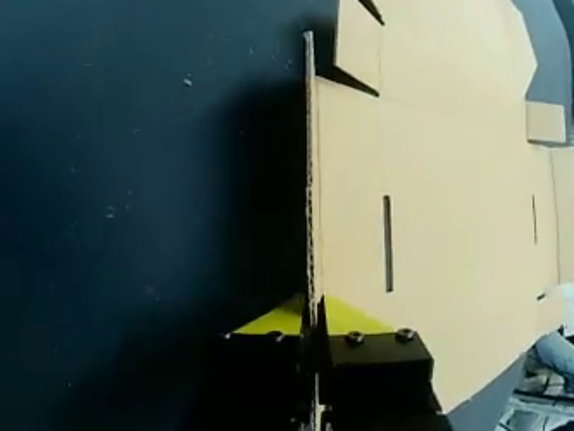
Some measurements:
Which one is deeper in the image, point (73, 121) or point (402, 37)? point (402, 37)
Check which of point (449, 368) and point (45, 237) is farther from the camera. point (449, 368)
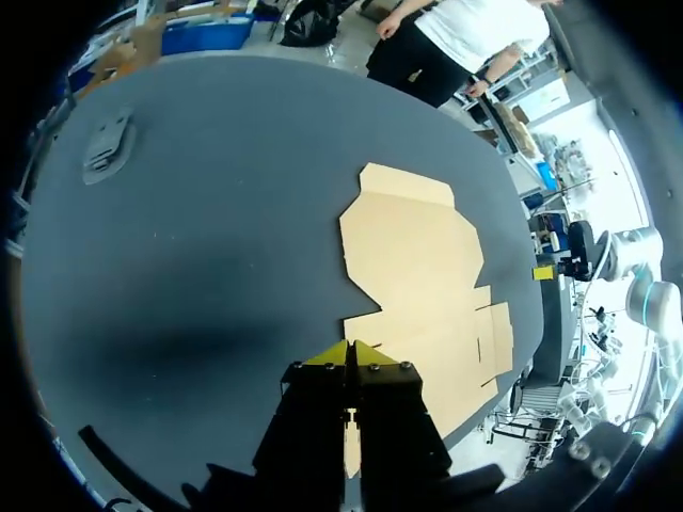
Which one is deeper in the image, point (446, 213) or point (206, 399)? point (446, 213)
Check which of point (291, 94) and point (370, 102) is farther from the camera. point (370, 102)
